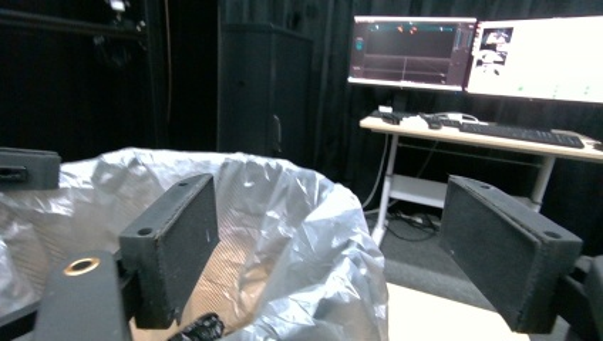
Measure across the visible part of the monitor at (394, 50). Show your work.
Real size ≈ 59.1 cm
Endpoints: (351, 48), (469, 54)
Size in the image = √((469 - 351)² + (54 - 48)²) = 118 px
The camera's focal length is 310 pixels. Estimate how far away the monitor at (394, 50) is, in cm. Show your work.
Depth = focal length · real size / size in the image = 310 · 59.1 / 118 = 155.3 cm
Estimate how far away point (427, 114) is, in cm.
172.3
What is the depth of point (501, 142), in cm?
121.8
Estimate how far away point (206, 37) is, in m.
1.337
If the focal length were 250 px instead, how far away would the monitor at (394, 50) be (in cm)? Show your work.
Depth = focal length · real size / size in the image = 250 · 59.1 / 118 = 125.2 cm
